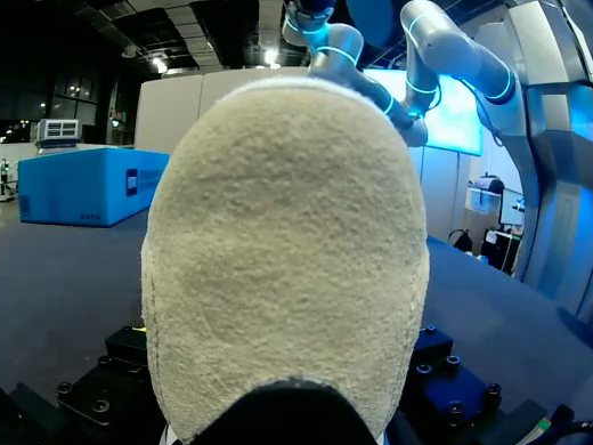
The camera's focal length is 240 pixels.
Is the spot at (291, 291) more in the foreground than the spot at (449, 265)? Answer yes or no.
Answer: Yes.
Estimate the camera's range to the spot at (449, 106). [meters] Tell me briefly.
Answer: About 1.49 m from the camera.
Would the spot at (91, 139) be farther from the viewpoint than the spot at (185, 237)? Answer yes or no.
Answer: Yes.
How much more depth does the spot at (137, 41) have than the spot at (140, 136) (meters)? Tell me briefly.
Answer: Estimated 1.23 m.
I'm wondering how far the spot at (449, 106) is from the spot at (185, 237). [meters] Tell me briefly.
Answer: Approximately 2.13 m.
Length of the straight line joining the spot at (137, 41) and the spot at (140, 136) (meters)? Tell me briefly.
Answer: roughly 3.88 m
